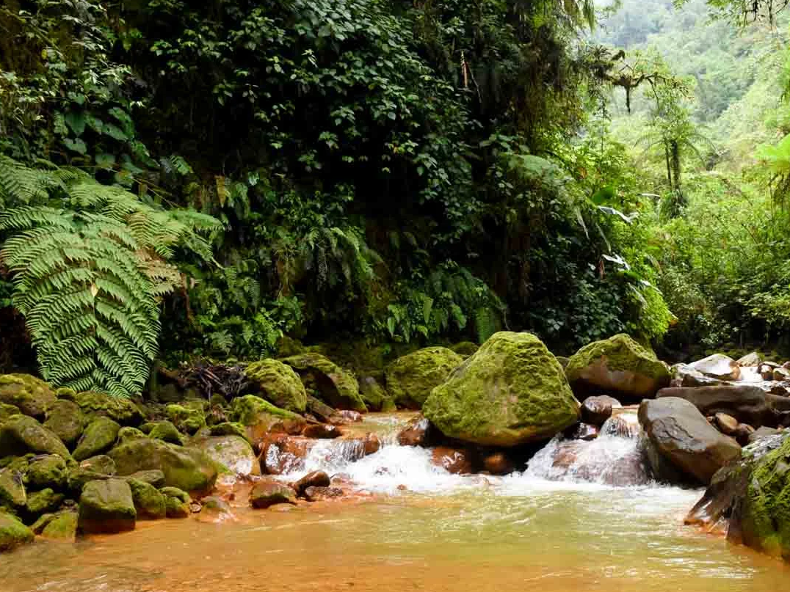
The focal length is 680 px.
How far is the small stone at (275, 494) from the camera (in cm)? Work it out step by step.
Edge pixels: (248, 499), (295, 491)
Real size ≈ 34.6 cm
Apparent size = √((295 - 248)² + (499 - 491)²) = 48 px
Depth = focal length · real size / apparent size = 680 · 34.6 / 48 = 490.2 cm
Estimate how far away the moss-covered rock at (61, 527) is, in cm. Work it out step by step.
Edge pixels: (39, 533), (76, 533)
Real size ≈ 20.9 cm
Apparent size = 76 - 39 = 37 px
Depth = focal length · real size / apparent size = 680 · 20.9 / 37 = 384.1 cm
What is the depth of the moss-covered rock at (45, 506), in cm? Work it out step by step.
Edge pixels: (26, 511), (63, 493)
Real size ≈ 24.3 cm
Apparent size = √((63 - 26)² + (511 - 493)²) = 41 px
Depth = focal length · real size / apparent size = 680 · 24.3 / 41 = 403.0 cm
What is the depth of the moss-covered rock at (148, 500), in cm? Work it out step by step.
Edge pixels: (126, 479), (165, 516)
Real size ≈ 34.3 cm
Apparent size = √((165 - 126)² + (516 - 479)²) = 54 px
Depth = focal length · real size / apparent size = 680 · 34.3 / 54 = 431.9 cm
